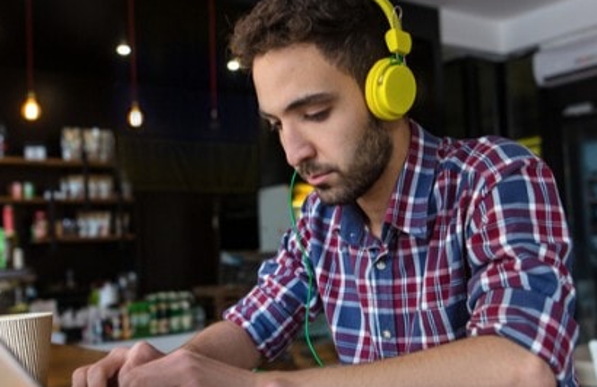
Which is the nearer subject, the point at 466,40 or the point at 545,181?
the point at 545,181

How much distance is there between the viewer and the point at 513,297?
3.32 ft

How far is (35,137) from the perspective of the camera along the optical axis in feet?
20.3

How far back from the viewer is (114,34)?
542 cm

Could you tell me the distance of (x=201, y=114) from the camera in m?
6.81

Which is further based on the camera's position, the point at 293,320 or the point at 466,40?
the point at 466,40

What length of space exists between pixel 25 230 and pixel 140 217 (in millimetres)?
928

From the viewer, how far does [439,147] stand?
1.41 meters

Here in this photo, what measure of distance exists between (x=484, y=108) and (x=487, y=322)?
5508mm

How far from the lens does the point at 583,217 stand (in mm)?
5768

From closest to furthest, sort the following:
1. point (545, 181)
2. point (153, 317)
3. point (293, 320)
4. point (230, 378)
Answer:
point (230, 378), point (545, 181), point (293, 320), point (153, 317)

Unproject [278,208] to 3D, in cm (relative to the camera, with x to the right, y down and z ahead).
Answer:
(-17, 13, 653)

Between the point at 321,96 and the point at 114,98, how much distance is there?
5.55 metres

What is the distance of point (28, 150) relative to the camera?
6.00m

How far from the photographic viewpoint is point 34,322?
1.29 m

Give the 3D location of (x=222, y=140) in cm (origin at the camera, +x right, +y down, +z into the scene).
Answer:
(-68, -48, 687)

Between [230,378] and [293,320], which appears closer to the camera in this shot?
[230,378]

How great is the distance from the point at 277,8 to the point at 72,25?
13.5 ft

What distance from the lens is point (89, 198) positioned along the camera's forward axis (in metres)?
6.19

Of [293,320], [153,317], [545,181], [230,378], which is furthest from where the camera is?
[153,317]

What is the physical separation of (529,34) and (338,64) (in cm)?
503

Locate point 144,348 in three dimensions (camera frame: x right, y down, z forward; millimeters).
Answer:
(-218, 222, 1082)

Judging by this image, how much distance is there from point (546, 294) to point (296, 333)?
717 millimetres
